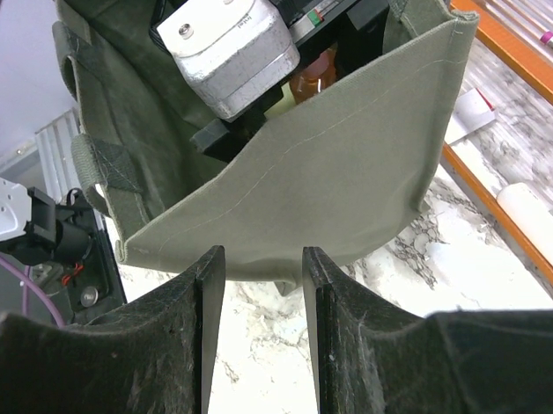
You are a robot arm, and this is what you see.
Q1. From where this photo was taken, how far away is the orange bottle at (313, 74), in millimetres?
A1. Its depth is about 319mm.

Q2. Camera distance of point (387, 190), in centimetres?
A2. Its depth is about 26.9cm.

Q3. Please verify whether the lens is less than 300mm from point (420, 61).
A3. yes

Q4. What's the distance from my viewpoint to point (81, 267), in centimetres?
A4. Estimated at 54.0cm.

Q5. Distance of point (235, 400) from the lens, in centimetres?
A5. About 41.9cm from the camera.

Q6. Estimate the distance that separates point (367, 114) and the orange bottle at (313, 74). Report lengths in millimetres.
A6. Roughly 151mm.

